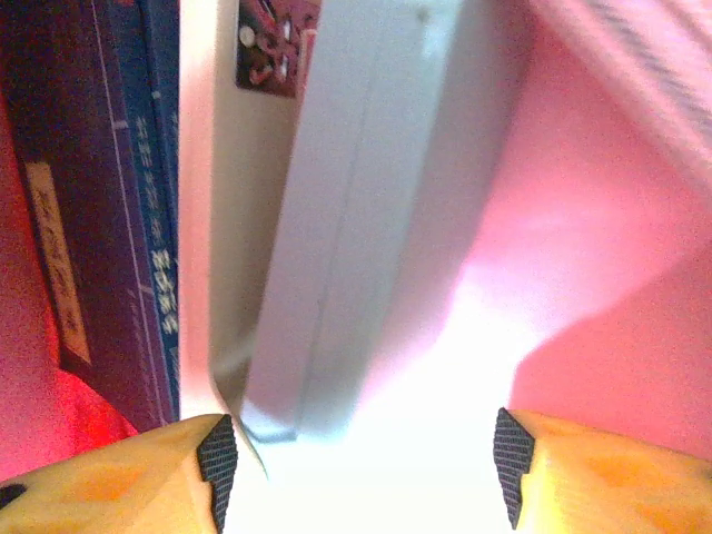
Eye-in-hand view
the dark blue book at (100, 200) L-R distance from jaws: Left by 88 mm
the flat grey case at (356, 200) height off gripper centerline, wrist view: Up by 50 mm
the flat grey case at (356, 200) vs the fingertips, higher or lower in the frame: Higher
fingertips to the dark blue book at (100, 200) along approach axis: 72 mm
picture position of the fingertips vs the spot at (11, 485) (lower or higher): Higher
